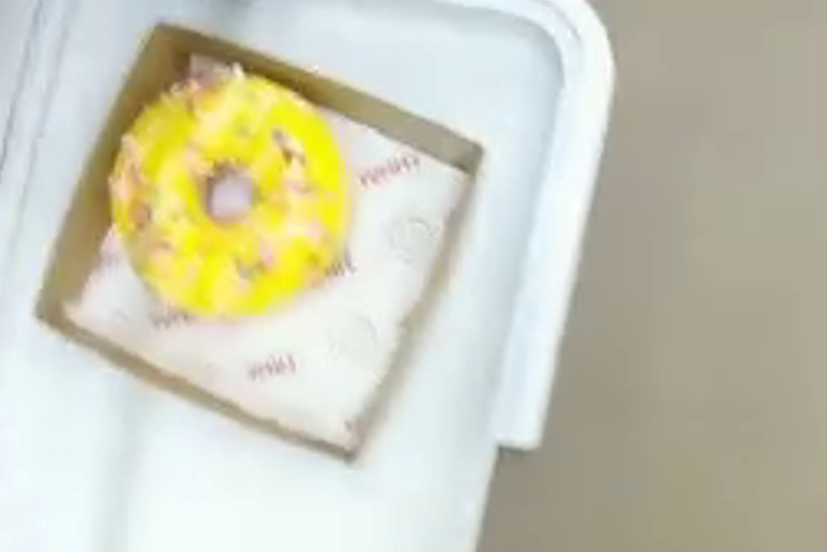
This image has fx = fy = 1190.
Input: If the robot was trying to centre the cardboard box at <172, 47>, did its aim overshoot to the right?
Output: yes
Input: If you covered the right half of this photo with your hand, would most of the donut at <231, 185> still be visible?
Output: yes
